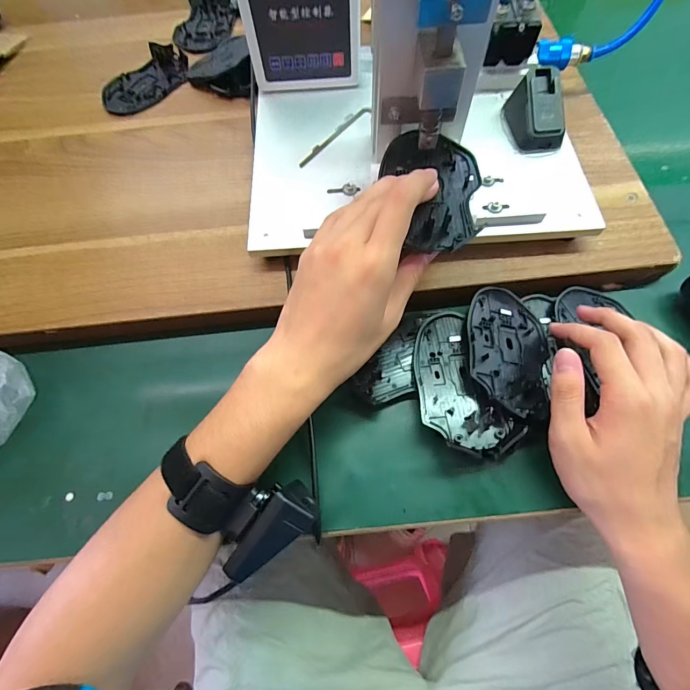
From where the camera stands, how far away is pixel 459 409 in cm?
28.6

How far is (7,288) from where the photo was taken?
34.3 cm

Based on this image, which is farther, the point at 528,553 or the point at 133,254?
the point at 528,553

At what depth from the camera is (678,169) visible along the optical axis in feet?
1.322

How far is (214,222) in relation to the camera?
0.367 metres

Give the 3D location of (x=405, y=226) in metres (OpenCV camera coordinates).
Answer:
(0.037, -0.072, 0.226)

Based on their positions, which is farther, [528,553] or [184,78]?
[184,78]

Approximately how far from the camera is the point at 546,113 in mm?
334

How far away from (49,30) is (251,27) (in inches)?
14.98

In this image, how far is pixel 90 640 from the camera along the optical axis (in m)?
0.215

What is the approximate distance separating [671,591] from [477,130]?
394 mm

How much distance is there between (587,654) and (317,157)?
0.536 meters

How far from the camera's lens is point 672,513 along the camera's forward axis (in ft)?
0.785

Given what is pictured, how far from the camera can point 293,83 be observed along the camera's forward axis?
15.50 inches

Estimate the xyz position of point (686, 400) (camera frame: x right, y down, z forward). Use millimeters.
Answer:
(239, 39, 262)

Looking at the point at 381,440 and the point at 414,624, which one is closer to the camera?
the point at 381,440

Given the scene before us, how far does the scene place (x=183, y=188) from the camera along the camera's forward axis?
38.9cm

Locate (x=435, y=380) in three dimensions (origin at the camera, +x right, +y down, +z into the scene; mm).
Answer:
(72, 28, 298)

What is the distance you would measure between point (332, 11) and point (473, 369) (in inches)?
13.50

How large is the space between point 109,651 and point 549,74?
0.542 metres

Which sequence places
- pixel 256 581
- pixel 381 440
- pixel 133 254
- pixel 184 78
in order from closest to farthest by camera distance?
pixel 381 440 → pixel 133 254 → pixel 256 581 → pixel 184 78

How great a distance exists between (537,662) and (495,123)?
0.524 meters

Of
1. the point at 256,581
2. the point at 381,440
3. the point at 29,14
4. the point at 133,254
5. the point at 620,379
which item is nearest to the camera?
the point at 620,379
